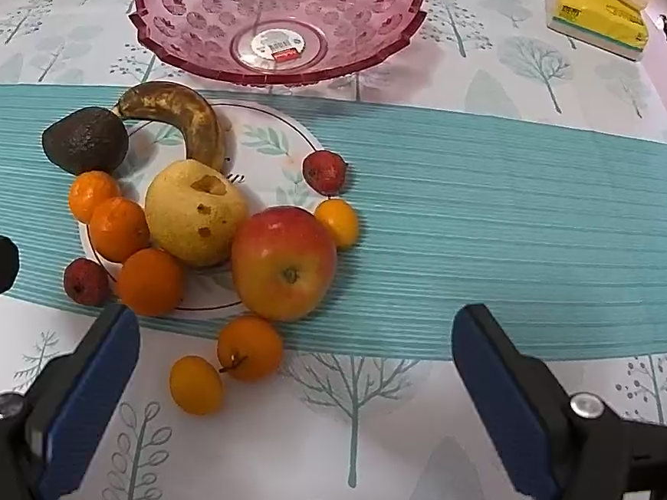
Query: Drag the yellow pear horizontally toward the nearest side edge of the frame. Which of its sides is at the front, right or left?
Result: left
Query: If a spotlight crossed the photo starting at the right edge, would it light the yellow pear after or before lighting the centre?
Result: after
